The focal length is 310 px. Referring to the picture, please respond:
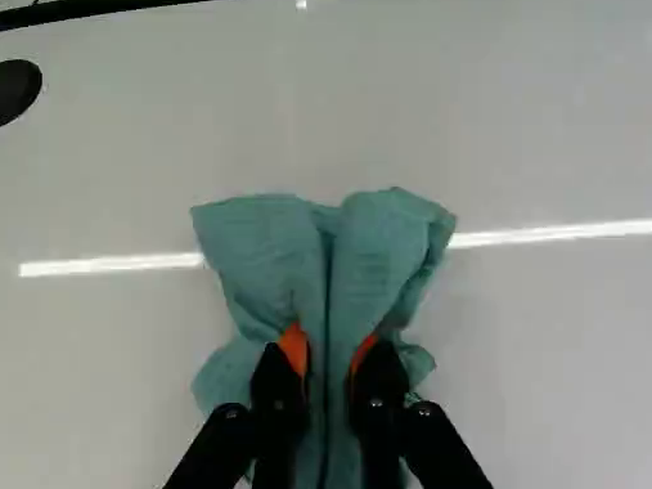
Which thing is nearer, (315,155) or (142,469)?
(142,469)

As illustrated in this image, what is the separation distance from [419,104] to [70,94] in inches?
12.74

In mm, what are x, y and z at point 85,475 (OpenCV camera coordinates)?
(-150, 143, 173)

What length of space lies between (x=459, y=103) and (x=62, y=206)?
346 millimetres

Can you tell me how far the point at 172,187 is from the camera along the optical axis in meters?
0.258

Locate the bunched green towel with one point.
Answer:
(376,250)

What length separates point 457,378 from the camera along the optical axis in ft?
0.633

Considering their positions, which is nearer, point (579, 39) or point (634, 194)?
point (634, 194)

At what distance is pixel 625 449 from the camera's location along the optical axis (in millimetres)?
173

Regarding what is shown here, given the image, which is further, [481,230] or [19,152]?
[19,152]

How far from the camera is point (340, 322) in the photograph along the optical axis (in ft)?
0.490

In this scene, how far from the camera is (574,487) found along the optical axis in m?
0.165

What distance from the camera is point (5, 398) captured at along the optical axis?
19.2cm

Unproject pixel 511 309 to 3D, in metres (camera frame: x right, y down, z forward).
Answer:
(0.130, 0.046, 0.211)

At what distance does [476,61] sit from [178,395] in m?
0.377

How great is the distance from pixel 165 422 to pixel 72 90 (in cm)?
31.5

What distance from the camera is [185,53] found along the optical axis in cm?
31.9

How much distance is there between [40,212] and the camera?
0.822 feet
